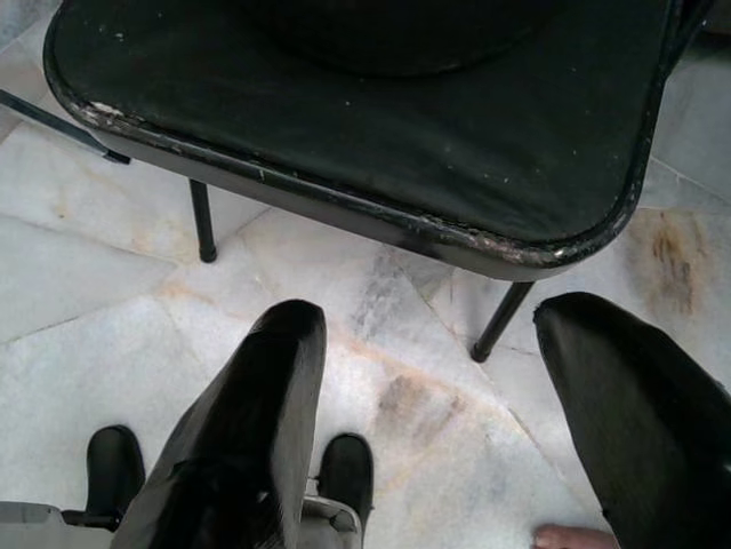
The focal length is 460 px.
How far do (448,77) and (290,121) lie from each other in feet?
0.312

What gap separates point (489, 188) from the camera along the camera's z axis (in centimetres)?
25.6

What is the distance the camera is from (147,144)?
27.2cm

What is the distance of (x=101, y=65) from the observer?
0.283m

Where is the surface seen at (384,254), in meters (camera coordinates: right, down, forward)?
(0.028, -0.026, 0.679)

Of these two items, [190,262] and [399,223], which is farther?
[190,262]

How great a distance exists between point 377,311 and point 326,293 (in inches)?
3.13

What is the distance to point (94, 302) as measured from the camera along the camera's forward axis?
2.248ft

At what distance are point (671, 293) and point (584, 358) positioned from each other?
27.93 inches

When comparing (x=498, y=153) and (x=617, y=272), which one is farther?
(x=617, y=272)

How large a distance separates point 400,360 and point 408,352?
0.052 ft

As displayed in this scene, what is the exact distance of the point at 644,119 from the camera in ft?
0.883

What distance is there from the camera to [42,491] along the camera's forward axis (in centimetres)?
63.9

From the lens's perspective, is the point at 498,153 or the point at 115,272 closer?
the point at 498,153

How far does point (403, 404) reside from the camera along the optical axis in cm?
63.8

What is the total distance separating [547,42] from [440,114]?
0.080 m

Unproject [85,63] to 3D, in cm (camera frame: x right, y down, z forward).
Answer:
(-17.5, -13.0, 28.4)

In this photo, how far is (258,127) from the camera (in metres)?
0.266

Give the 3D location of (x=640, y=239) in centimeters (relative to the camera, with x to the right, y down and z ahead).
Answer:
(41.1, -4.9, 68.4)

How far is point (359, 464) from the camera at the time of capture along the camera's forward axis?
60.7 centimetres

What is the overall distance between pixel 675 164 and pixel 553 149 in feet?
1.938
